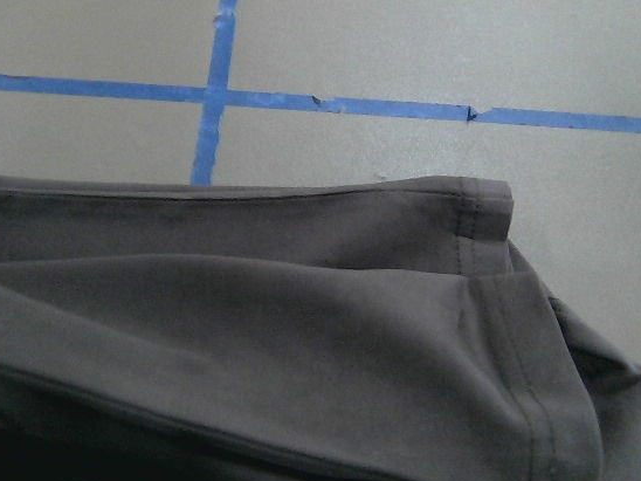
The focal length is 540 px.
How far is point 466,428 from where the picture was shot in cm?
18.9

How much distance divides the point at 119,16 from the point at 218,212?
0.448 ft

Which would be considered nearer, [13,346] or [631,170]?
[13,346]

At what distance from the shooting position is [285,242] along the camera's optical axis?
0.22 m

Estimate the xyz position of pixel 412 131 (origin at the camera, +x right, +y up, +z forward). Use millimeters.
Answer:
(44, 52, 260)

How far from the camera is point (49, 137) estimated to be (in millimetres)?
243

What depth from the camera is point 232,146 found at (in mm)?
248

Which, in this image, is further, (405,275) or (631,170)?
(631,170)

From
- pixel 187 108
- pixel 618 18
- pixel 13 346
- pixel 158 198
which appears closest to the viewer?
pixel 13 346

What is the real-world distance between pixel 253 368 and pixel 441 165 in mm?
127

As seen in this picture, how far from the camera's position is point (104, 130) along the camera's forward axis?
24.7cm

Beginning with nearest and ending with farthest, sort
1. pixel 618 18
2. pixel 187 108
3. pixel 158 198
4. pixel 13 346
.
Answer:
1. pixel 13 346
2. pixel 158 198
3. pixel 187 108
4. pixel 618 18

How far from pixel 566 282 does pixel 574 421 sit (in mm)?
63

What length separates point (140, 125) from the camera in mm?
250

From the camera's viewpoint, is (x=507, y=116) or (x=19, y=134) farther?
(x=507, y=116)

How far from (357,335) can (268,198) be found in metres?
0.07

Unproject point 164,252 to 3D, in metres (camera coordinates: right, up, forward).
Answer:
(-0.062, -0.005, 0.215)

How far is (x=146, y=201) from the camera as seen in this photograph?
0.22m

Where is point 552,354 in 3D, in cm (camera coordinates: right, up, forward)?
(8.4, -4.1, 19.5)

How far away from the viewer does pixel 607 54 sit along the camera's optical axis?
29.9 centimetres

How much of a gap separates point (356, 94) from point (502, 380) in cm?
15.2

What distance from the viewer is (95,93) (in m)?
0.26

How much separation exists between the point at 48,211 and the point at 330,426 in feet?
0.46
